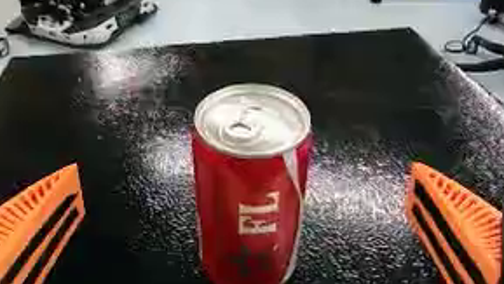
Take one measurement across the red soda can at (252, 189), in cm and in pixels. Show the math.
Actual size: about 5.4 cm
Edge pixels: (194, 189), (306, 189)
Size in the image = 306 - 194 = 112 px
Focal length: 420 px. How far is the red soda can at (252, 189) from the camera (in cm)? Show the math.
Distance = focal length * actual size / size in the image = 420 * 5.4 / 112 = 20.2 cm
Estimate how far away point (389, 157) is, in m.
0.323
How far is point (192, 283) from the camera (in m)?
0.234
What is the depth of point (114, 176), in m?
0.299
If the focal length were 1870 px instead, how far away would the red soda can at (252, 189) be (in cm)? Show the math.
Distance = focal length * actual size / size in the image = 1870 * 5.4 / 112 = 90.2 cm
